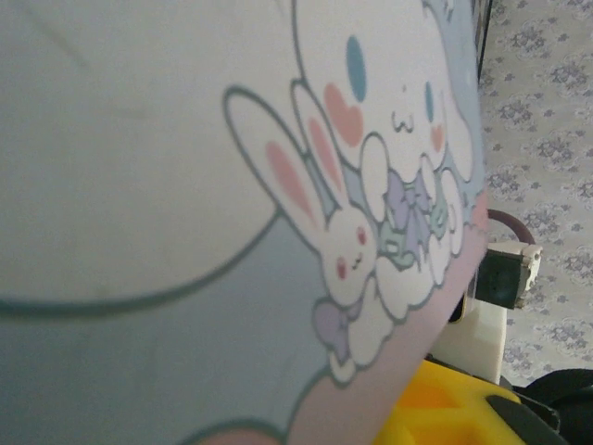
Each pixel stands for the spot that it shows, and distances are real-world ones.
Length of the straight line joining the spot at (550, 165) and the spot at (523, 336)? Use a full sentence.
The vector from the spot at (550, 165) to the spot at (523, 336) has a length of 11.2 inches.
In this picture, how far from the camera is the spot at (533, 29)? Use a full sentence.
The distance from the camera to the spot at (533, 29) is 22.8 inches.
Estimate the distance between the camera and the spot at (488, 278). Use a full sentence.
The spot at (488, 278) appears at a camera distance of 6.2 inches.
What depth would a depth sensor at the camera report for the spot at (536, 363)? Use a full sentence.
In camera coordinates, the spot at (536, 363) has a depth of 23.3 inches.
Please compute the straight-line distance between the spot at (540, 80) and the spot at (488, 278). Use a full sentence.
The distance separating the spot at (540, 80) and the spot at (488, 278) is roughly 22.7 inches.
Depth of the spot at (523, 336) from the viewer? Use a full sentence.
From where the picture was taken, the spot at (523, 336) is about 23.6 inches away.
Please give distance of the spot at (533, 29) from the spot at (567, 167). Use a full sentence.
Measured point to point, the spot at (533, 29) and the spot at (567, 167) are 9.1 inches apart.
